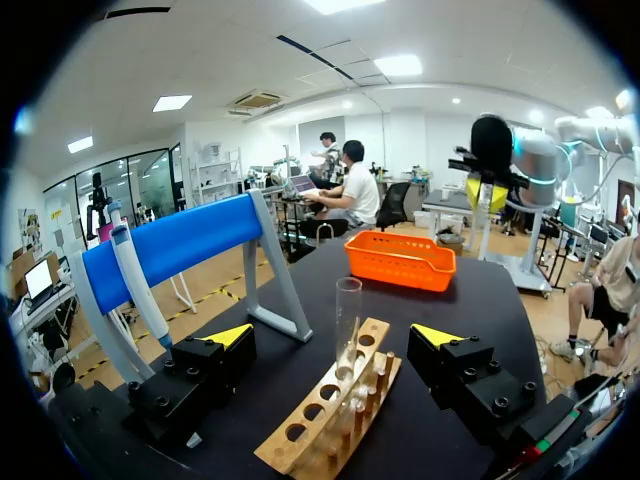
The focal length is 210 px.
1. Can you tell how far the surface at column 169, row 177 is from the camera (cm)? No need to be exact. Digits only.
416
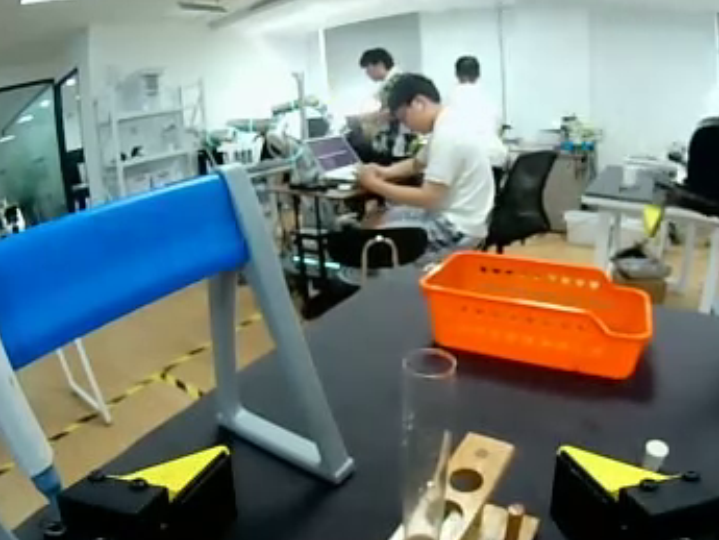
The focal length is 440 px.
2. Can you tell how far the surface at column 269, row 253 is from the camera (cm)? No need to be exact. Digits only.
33
